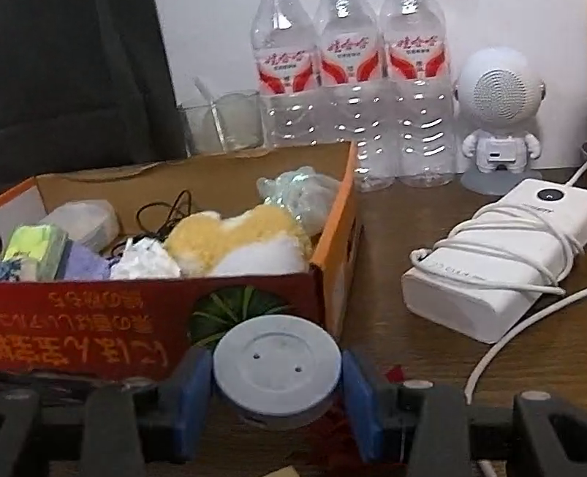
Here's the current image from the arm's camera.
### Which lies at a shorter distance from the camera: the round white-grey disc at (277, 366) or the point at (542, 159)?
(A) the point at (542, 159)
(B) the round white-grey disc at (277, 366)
B

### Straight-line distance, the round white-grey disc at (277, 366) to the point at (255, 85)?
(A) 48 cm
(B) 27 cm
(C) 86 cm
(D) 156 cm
A

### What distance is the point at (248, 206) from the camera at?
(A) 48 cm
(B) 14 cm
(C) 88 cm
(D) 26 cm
A

